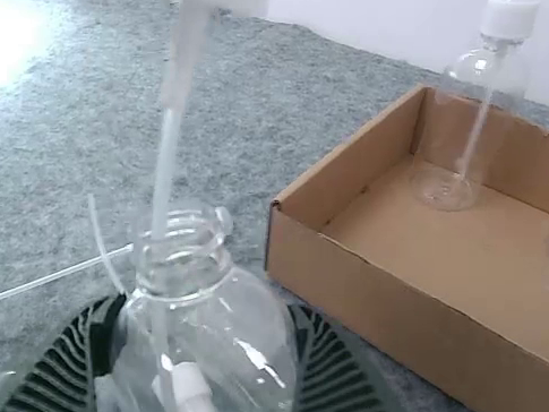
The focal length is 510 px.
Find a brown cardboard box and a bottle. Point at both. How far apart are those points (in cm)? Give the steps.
Brown cardboard box: pixel (460, 294), depth: about 25.8 cm
Bottle: pixel (485, 82), depth: about 26.3 cm
Offset across the image: about 10.9 cm
Depth offset = 26.3 - 25.8 = 0.5 cm
Straight-line distance = sqrt(offset across the image^2 + depth offset^2) = sqrt(10.9^2 + 0.5^2) = 10.9 cm
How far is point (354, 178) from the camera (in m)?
0.29
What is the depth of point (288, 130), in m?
0.36
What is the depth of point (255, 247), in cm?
28.6
